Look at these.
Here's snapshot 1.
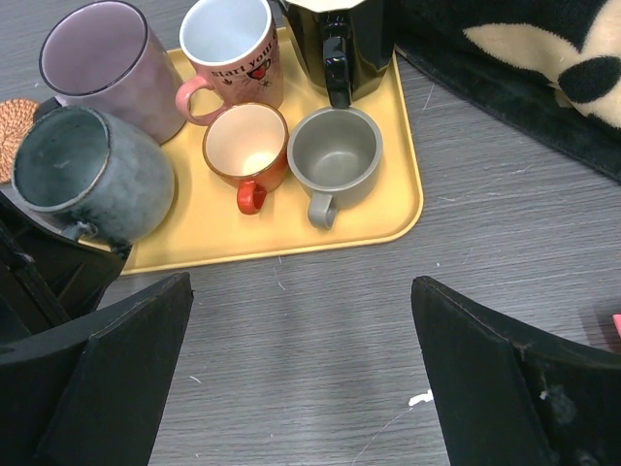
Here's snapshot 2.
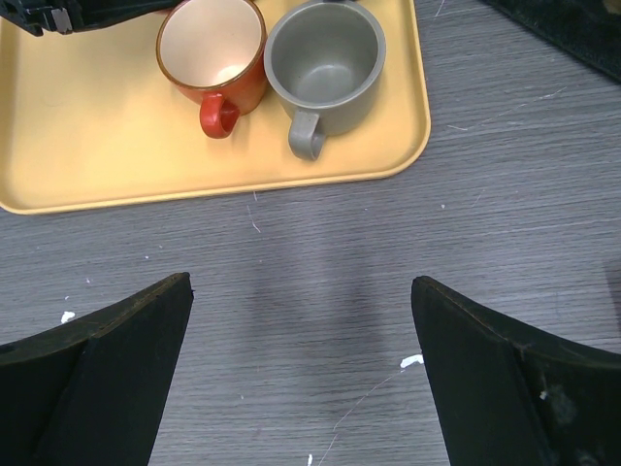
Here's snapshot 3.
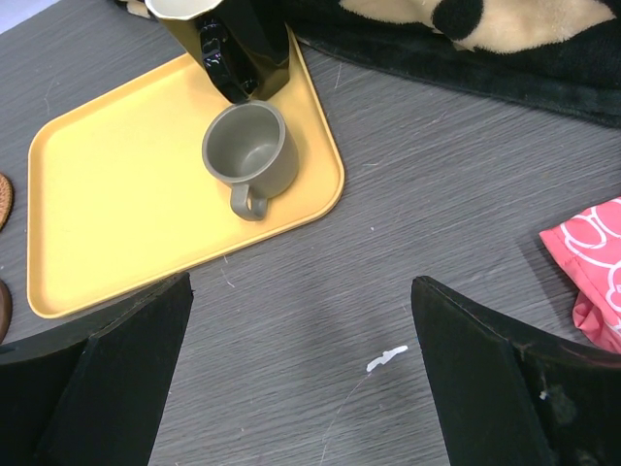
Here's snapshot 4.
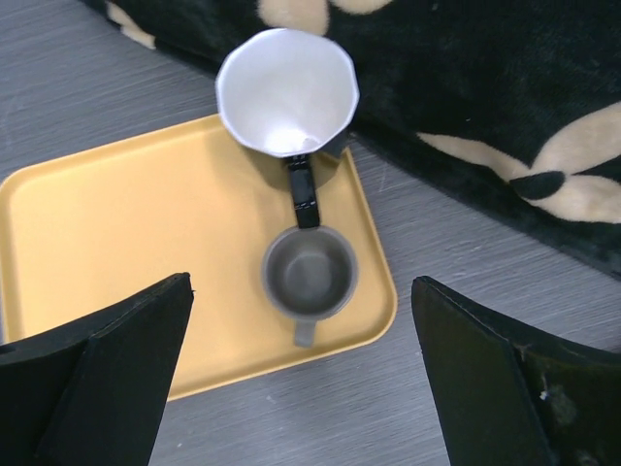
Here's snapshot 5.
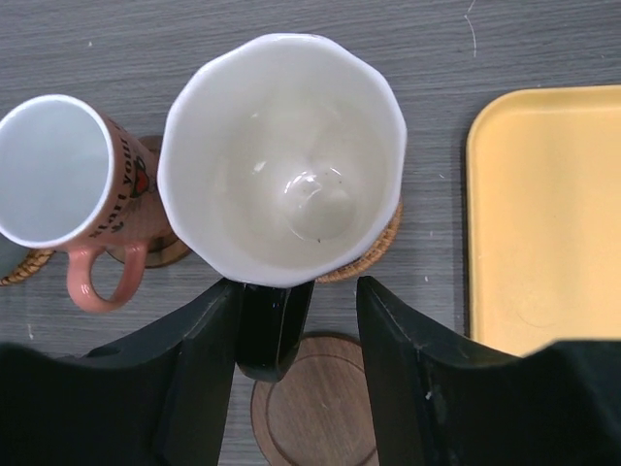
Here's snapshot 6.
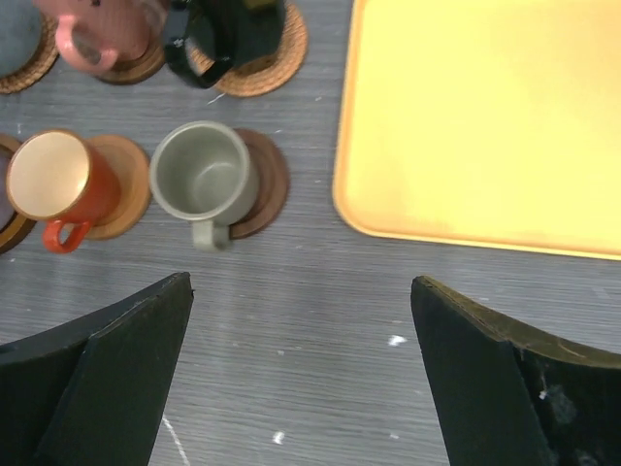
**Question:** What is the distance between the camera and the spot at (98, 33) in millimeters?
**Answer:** Roughly 277mm

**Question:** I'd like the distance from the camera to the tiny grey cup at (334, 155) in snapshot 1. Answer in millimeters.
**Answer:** Roughly 309mm

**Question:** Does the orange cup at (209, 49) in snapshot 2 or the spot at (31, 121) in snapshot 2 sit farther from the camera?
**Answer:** The spot at (31, 121) in snapshot 2

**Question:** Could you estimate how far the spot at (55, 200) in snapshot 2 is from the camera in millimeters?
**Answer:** Roughly 270mm

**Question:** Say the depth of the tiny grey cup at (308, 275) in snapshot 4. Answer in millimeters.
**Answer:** Roughly 303mm

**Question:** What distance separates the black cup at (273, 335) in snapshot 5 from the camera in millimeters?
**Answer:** Roughly 130mm

